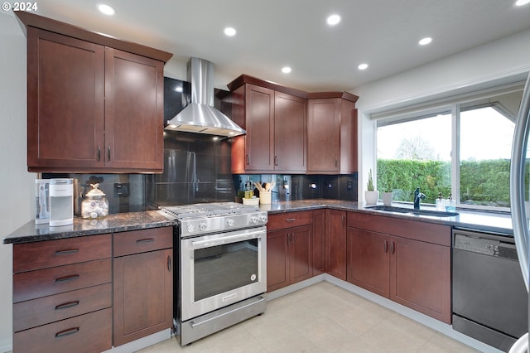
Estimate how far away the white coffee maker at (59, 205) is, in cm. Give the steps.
Opposite edges: (60, 178), (61, 226)
Real span ≈ 35.1 cm
Span in the image = √((61 - 60)² + (226 - 178)²) = 48 px
Focal length ≈ 240 px
Depth = focal length × real span / span in the image = 240 × 35.1 / 48 = 175.5 cm
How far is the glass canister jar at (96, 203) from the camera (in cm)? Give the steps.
Opposite edges: (94, 183), (94, 218)
Real span ≈ 30.5 cm
Span in the image = 218 - 183 = 35 px
Depth = focal length × real span / span in the image = 240 × 30.5 / 35 = 209.1 cm
